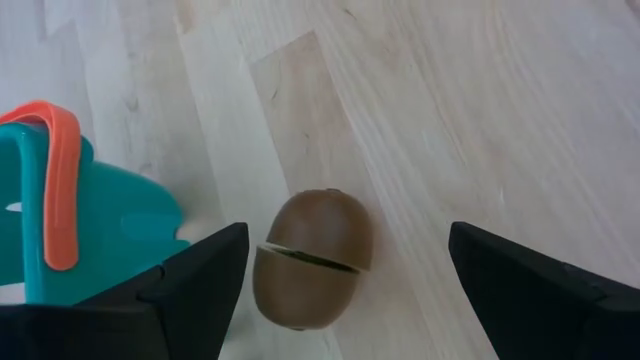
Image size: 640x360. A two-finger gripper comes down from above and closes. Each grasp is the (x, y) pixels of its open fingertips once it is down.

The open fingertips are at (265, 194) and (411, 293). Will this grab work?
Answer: Yes

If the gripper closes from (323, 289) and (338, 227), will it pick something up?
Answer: No

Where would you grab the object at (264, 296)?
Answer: [[269, 218], [390, 292]]

